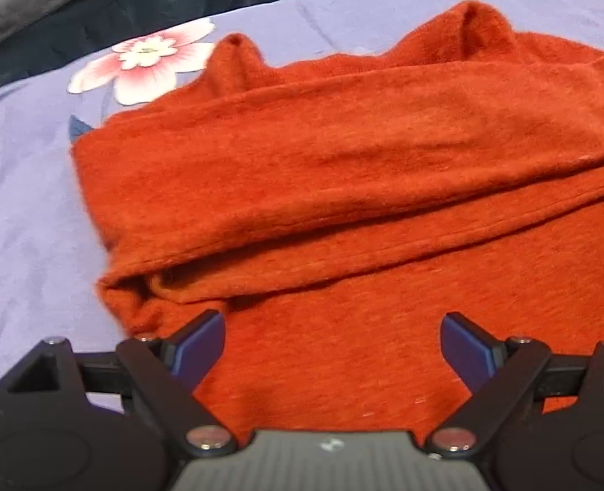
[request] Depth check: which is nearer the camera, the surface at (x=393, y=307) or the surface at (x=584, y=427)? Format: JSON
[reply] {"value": "surface at (x=584, y=427)"}
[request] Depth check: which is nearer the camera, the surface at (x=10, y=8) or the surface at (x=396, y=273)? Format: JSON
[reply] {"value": "surface at (x=396, y=273)"}
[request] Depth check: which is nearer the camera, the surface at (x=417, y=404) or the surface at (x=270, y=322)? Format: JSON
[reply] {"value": "surface at (x=417, y=404)"}
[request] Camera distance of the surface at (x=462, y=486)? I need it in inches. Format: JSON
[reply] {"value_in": 2.0}
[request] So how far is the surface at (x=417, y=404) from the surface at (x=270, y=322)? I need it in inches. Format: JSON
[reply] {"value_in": 3.4}
